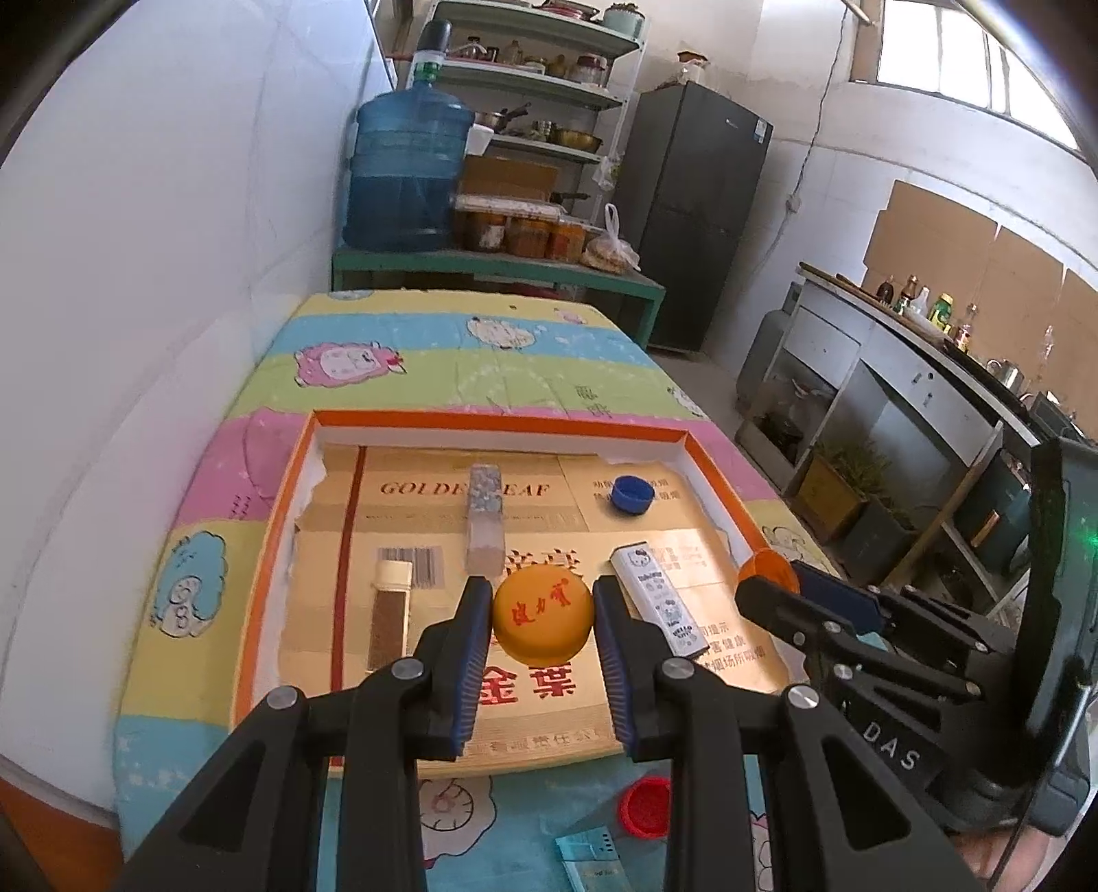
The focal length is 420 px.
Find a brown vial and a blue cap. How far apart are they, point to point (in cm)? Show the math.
Brown vial: pixel (390, 610), depth ≈ 17.7 cm
Blue cap: pixel (632, 493), depth ≈ 29.5 cm
Offset in the image plane ≈ 14.2 cm
Depth offset = 29.5 - 17.7 = 11.8 cm
Total distance = √(offset in the image plane² + depth offset²) = √(14.2² + 11.8²) = 18.5 cm
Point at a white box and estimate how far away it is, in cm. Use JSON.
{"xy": [659, 601], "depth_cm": 22.2}
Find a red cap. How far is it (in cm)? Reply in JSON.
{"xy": [644, 806], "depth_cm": 14.0}
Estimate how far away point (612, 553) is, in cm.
25.6
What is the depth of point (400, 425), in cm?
28.4
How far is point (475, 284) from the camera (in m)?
1.425
